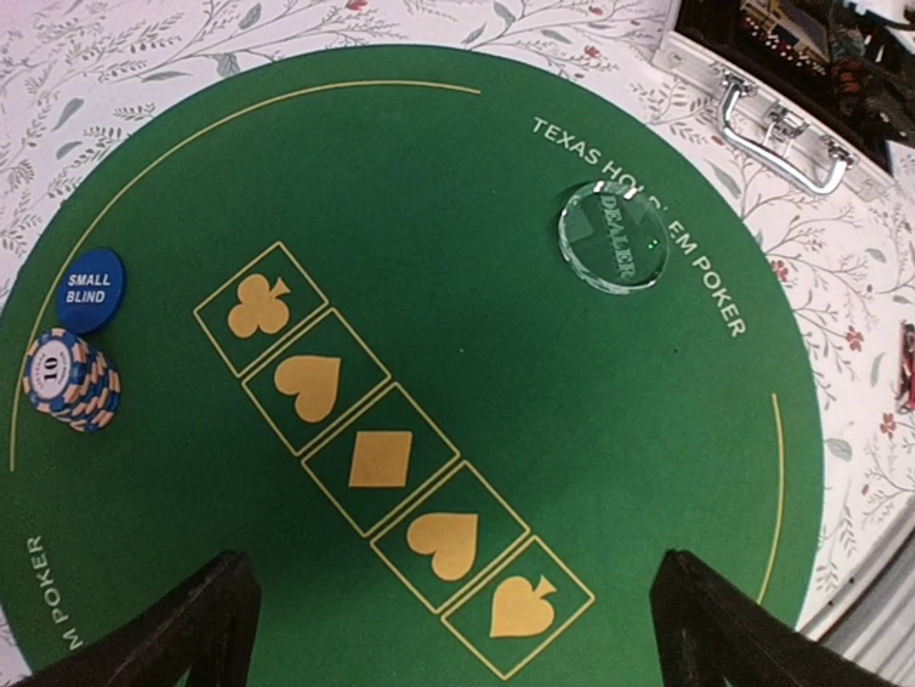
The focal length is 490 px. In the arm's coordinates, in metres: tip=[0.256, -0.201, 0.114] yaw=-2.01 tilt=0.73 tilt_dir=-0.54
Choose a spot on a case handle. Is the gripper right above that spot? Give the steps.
Case handle: at (738, 86)
Spot straight below the gripper: (435, 530)
Error right in the picture ≈ 0.193 m
Error up in the picture ≈ 0.248 m
Picture right, in the arm's axes = (cos(yaw), sin(yaw)) = (cos(-2.01), sin(-2.01)) = (-0.425, -0.905)
Picture up, in the arm's axes = (-sin(yaw), cos(yaw)) = (0.905, -0.425)
Move = error right × picture right + error up × picture up = 0.193 × (-0.425, -0.905) + 0.248 × (0.905, -0.425) = (0.142, -0.280) m
New position = tip + move = (0.256, -0.201) + (0.142, -0.280) = (0.398, -0.481) m
Distance to move = √(0.142² + (-0.280)²) = 0.314 m
Lined up (within 0.02 m)? 0.314 ≥ 0.02, so no
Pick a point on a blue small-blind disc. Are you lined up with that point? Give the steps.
Blue small-blind disc: at (90, 289)
Spot straight below the gripper: (435, 530)
Error right in the picture ≈ -0.184 m
Error up in the picture ≈ 0.106 m
Picture right, in the arm's axes = (cos(yaw), sin(yaw)) = (cos(-2.01), sin(-2.01)) = (-0.425, -0.905)
Picture up, in the arm's axes = (-sin(yaw), cos(yaw)) = (0.905, -0.425)
Move = error right × picture right + error up × picture up = -0.184 × (-0.425, -0.905) + 0.106 × (0.905, -0.425) = (0.174, 0.121) m
New position = tip + move = (0.256, -0.201) + (0.174, 0.121) = (0.430, -0.080) m
Distance to move = √(0.174² + 0.121²) = 0.212 m
Lined up (within 0.02 m)? 0.212 ≥ 0.02, so no
